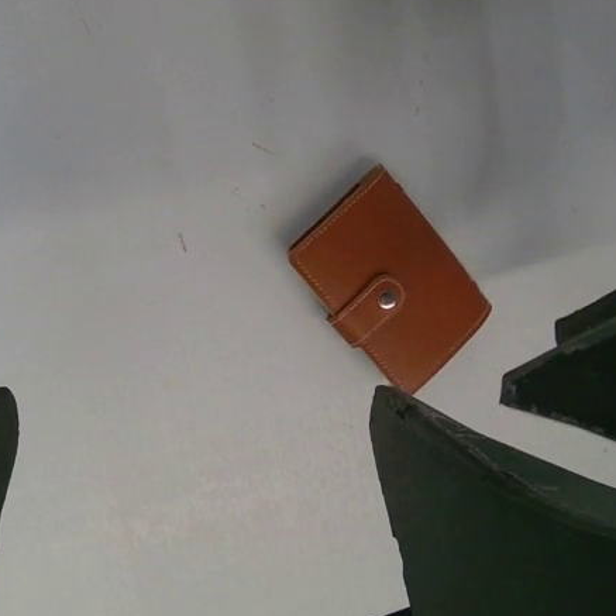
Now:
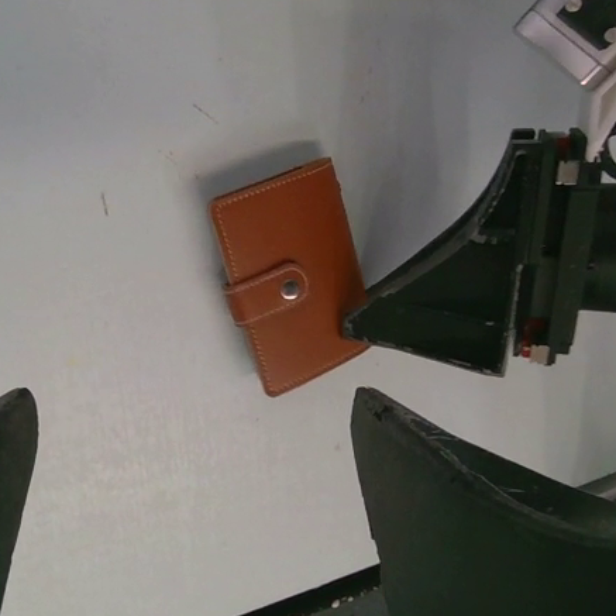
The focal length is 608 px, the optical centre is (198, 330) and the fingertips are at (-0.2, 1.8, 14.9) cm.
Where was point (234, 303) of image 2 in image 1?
[342, 330]
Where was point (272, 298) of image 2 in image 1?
[374, 312]
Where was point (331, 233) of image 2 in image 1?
[412, 235]
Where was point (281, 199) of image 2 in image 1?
[354, 220]
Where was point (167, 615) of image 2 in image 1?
out of view
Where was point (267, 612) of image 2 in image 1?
out of view
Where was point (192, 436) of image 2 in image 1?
[289, 446]
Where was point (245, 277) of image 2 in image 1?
[343, 304]
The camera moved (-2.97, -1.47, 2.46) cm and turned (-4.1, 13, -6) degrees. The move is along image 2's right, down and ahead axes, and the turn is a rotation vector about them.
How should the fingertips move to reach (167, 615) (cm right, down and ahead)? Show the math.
Match in image 1: out of view, so can't triangulate
Estimated depth ≈ 33.0 cm
Right of the camera = (x − centre x) × depth / focal length = (167 − 198) × 33.0 / 608 = -1.7 cm
Down from the camera = (y − centre y) × depth / focal length = (615 − 330) × 33.0 / 608 = 15.5 cm
From the fingertips = (right, down, depth) − fingertips = (-1.7, 15.5, 33.0) − (-0.2, 1.8, 14.9) = (-1.5, 13.7, 18.1) cm
If I closed now, would that point be between the fingertips? no
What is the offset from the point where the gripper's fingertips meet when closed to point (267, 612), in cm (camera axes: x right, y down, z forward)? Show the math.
Match in image 1: out of view, so can't triangulate
Estimated depth ≈ 35.8 cm
Right of the camera = (x − centre x) × depth / focal length = (267 − 198) × 35.8 / 608 = 4.1 cm
Down from the camera = (y − centre y) × depth / focal length = (612 − 330) × 35.8 / 608 = 16.6 cm
From the fingertips = (right, down, depth) − fingertips = (4.1, 16.6, 35.8) − (-0.2, 1.8, 14.9) = (4.3, 14.8, 20.9) cm
If I closed now, would that point be between the fingertips? no
